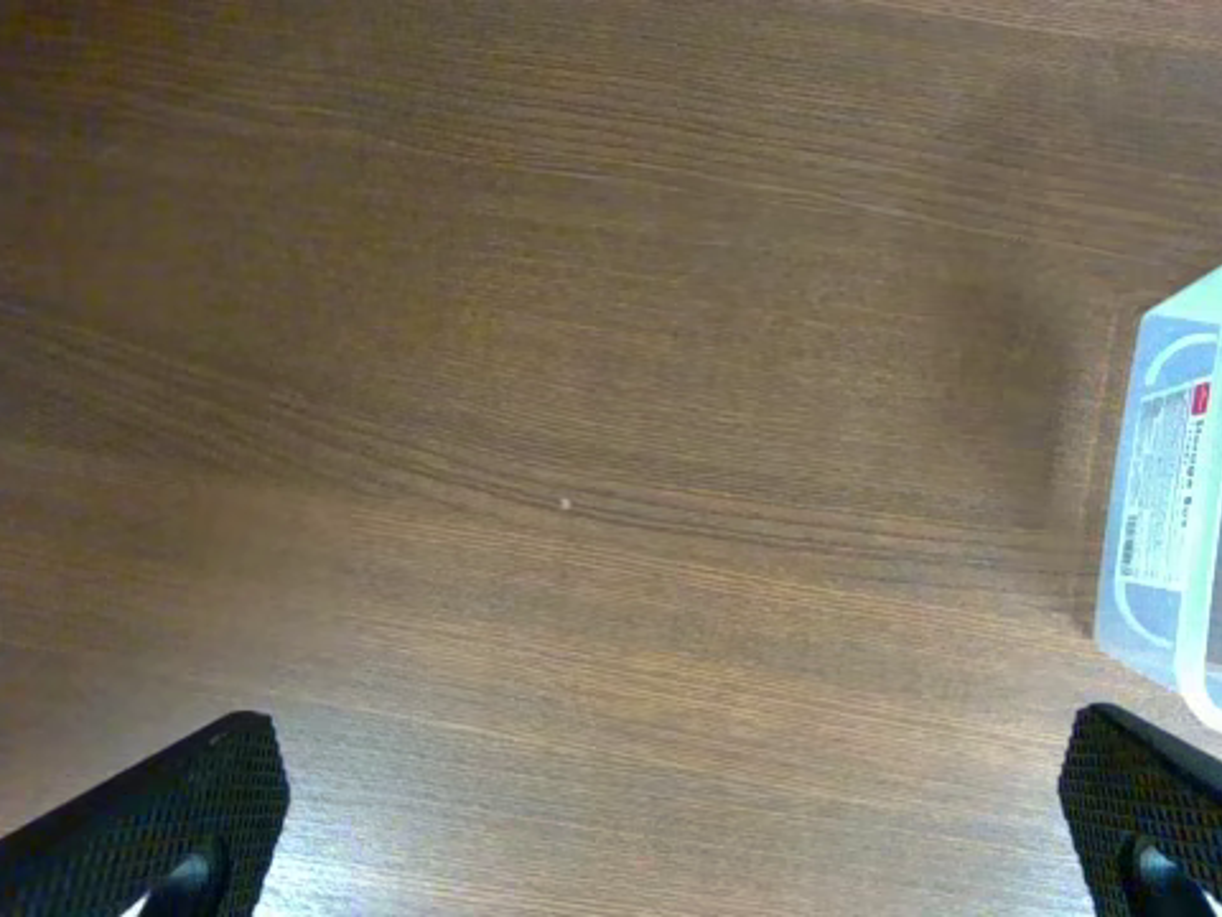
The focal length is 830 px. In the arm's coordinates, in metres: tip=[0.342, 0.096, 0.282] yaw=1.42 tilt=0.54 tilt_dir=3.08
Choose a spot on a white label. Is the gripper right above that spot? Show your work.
White label: pixel (1172, 411)
Where the gripper would land: (709, 584)
Gap right in the picture ≈ 0.183 m
Gap up in the picture ≈ 0.074 m
Picture right, in the arm's axes = (cos(yaw), sin(yaw)) = (cos(1.42), sin(1.42)) = (0.150, 0.989)
Picture up, in the arm's axes = (-sin(yaw), cos(yaw)) = (-0.989, 0.150)
Move = gap right × picture right + gap up × picture up = 0.183 × (0.150, 0.989) + 0.074 × (-0.989, 0.150) = (-0.046, 0.192) m
Target = tip + move = (0.342, 0.096) + (-0.046, 0.192) = (0.296, 0.288) m
Distance to move = √((-0.046)² + 0.192²) = 0.197 m
Lined up (within 0.02 m)? 0.197 ≥ 0.02, so no
